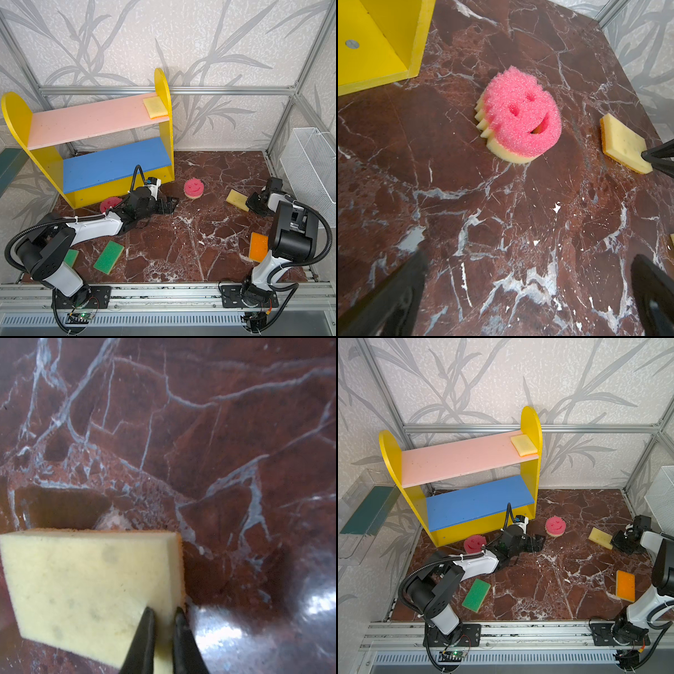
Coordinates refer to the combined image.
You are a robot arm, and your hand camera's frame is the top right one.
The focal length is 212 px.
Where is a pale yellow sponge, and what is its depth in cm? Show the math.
Location: (623, 140)
Endpoints: (600, 129), (652, 166)
Span in pixels = sqrt((652 - 600)**2 + (166 - 129)**2) = 64 px
Real span ~ 12.2 cm
Distance from the camera = focal length * real span / span in pixels = 212 * 12.2 / 64 = 40.4 cm
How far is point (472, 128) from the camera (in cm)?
23.9
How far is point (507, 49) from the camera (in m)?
0.329
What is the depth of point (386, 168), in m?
0.177
